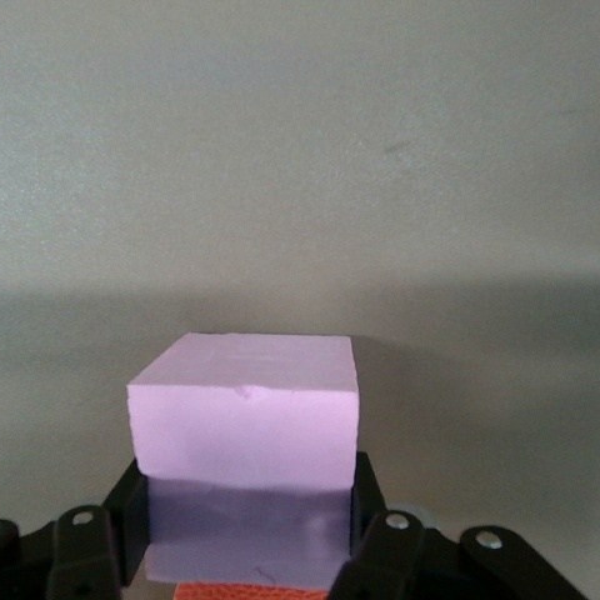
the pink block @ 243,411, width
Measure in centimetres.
6.1
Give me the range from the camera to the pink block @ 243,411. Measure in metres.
0.128
